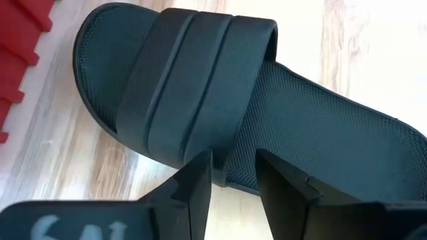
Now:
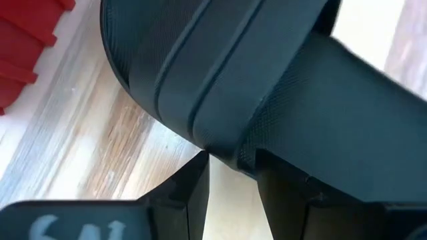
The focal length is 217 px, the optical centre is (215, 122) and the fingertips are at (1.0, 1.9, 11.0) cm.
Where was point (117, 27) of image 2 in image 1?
[92, 78]
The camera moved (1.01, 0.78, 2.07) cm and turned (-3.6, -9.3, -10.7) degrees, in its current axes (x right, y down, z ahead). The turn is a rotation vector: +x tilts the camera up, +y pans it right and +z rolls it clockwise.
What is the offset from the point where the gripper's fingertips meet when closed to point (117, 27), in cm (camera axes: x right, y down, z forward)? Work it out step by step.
In image 1: (92, 78)
Lens distortion: small
Without the rotation = (92, 78) rotated by (3.6, 9.3, 10.7) degrees = (144, 49)
Shift in x = 144 - 117 = 27 px
Pixels from centre = 144 - 215 = -71 px
Depth = (focal length × move right - pixels from centre × move ahead) / shift = (217 × 1.01 - (-71) × 2.07) / 27 = (219.17 - (-146.97)) / 27 = 366.14 / 27 = 13.6 cm
Right of the camera = (x - centre x) × depth / focal length = (117 - 215) × 13.6 / 217 = -6.1 cm
Down from the camera = (y - centre y) × depth / focal length = (27 - 122) × 13.6 / 217 = -6.0 cm
From the fingertips = (right, down, depth) - fingertips = (-6.1, -6.0, 13.6) - (1.0, 1.9, 11.0) = (-7.1, -7.9, 2.6) cm
Between the fingers? no
